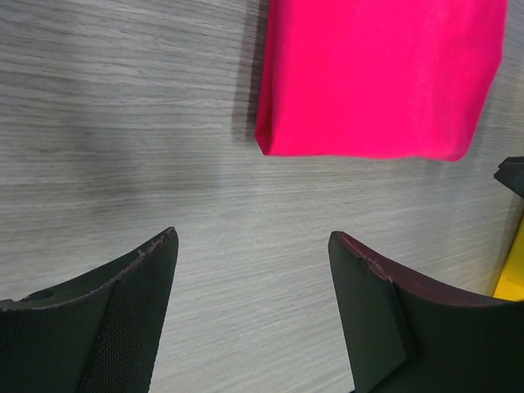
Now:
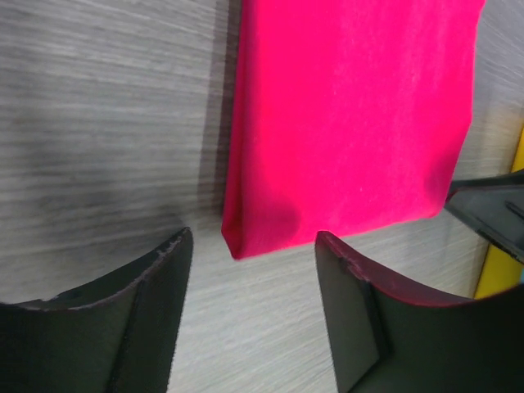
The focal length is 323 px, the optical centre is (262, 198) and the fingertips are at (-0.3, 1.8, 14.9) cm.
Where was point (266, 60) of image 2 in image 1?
out of view
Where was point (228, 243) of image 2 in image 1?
[260, 144]
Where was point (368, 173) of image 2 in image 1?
[388, 100]
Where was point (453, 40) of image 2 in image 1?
out of view
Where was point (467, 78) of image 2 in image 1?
[499, 19]
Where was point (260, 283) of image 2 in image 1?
[286, 194]
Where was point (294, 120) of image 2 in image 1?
[319, 38]
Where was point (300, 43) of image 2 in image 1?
out of view
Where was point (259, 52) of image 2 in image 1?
out of view
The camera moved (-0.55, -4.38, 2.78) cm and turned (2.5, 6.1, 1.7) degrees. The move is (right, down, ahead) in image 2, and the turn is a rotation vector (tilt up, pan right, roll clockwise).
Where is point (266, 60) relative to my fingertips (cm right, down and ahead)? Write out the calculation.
Same point in image 1: out of view, so can't triangulate
Depth by eye ≈ 14.0 cm
Right of the camera = (x - centre x) · depth / focal length = (266 - 262) · 14.0 / 323 = 0.2 cm
Down from the camera = (y - centre y) · depth / focal length = (60 - 198) · 14.0 / 323 = -6.0 cm
From the fingertips = (right, down, depth) - fingertips = (0.2, -6.0, 14.0) - (-0.3, 1.8, 14.9) = (0.5, -7.8, -0.9) cm
Would closing now pinch that exact spot? no
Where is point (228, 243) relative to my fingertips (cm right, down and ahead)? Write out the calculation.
Same point in image 1: (260, 144)
Lens distortion: small
Without the rotation = (260, 144) rotated by (-2.5, -6.1, -1.7) degrees = (224, 159)
Parallax in y = 159 - 243 = -84 px
Pixels from centre = 159 - 198 = -39 px
Depth = (focal length · move down - pixels from centre · move ahead) / parallax = (323 · (-4.38) - (-39) · 2.78) / (-84) = (-1414.74 - (-108.42)) / (-84) = -1306.32 / (-84) = 15.6 cm
Right of the camera = (x - centre x) · depth / focal length = (228 - 262) · 15.6 / 323 = -1.6 cm
Down from the camera = (y - centre y) · depth / focal length = (243 - 198) · 15.6 / 323 = 2.2 cm
From the fingertips = (right, down, depth) - fingertips = (-1.6, 2.2, 15.6) - (-0.3, 1.8, 14.9) = (-1.3, 0.4, 0.7) cm
Would closing now pinch that exact spot? yes
